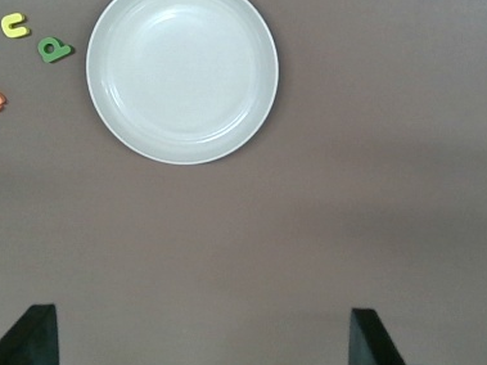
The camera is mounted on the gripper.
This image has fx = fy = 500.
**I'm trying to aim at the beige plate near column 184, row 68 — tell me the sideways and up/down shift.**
4.6 centimetres left, 9.1 centimetres up

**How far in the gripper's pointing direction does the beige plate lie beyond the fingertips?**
38.4 centimetres

